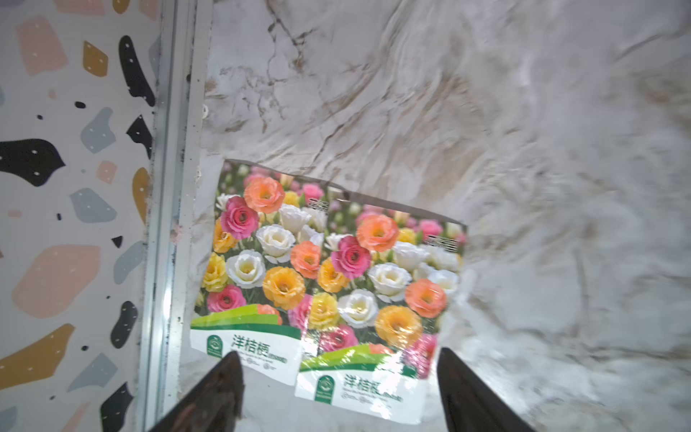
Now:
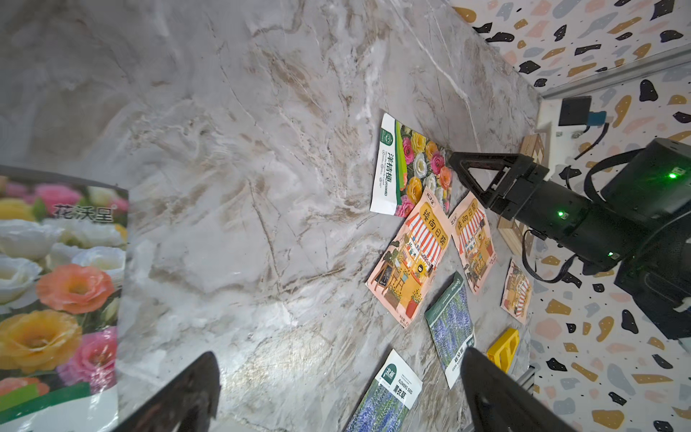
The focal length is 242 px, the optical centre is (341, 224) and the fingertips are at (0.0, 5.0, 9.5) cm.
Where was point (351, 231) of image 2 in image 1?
out of view
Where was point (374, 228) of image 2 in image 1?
out of view
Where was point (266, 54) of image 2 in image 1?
[634, 74]
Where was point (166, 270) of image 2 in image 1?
[479, 299]
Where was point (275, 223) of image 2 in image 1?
[597, 275]
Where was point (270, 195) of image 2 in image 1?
[599, 242]
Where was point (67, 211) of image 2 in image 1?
[432, 240]
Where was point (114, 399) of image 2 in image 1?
[424, 391]
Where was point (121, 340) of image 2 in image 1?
[438, 345]
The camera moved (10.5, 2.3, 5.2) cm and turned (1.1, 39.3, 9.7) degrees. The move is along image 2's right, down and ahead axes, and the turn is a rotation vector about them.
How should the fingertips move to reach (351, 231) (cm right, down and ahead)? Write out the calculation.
In image 1: out of view, so can't triangulate
Estimated depth ≈ 29.0 cm
Right of the camera = (x - centre x) * depth / focal length = (351 - 341) * 29.0 / 242 = 1.2 cm
Down from the camera = (y - centre y) * depth / focal length = (231 - 224) * 29.0 / 242 = 0.8 cm
From the fingertips = (right, down, depth) - fingertips = (1.2, 0.8, 29.0) - (0.0, 5.0, 9.5) = (1.2, -4.2, 19.5) cm
Between the fingers? no
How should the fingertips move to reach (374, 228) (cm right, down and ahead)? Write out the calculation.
In image 1: out of view, so can't triangulate
Estimated depth ≈ 31.1 cm
Right of the camera = (x - centre x) * depth / focal length = (374 - 341) * 31.1 / 242 = 4.2 cm
Down from the camera = (y - centre y) * depth / focal length = (228 - 224) * 31.1 / 242 = 0.5 cm
From the fingertips = (right, down, depth) - fingertips = (4.2, 0.5, 31.1) - (0.0, 5.0, 9.5) = (4.2, -4.5, 21.6) cm
Between the fingers? no
